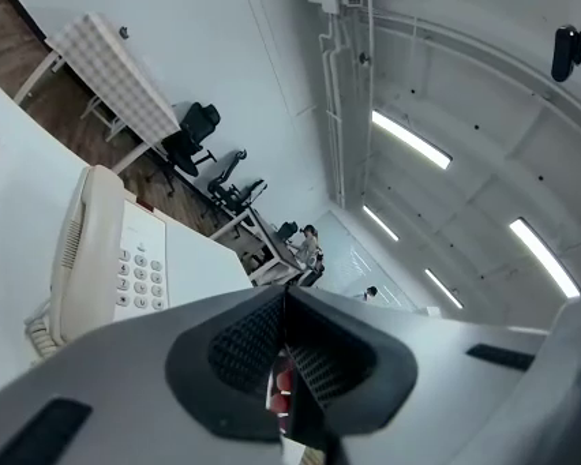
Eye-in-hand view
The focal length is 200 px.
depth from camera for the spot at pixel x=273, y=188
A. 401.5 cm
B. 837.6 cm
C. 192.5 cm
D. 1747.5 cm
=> A
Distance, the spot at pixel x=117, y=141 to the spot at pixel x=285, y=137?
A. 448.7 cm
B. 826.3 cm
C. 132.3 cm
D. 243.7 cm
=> D
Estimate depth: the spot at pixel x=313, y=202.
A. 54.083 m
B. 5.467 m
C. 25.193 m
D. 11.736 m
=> B
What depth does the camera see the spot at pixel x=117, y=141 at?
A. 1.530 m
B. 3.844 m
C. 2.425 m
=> A
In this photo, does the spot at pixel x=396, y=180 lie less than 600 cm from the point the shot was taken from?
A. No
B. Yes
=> B
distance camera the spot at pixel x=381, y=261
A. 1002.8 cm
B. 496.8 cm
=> B
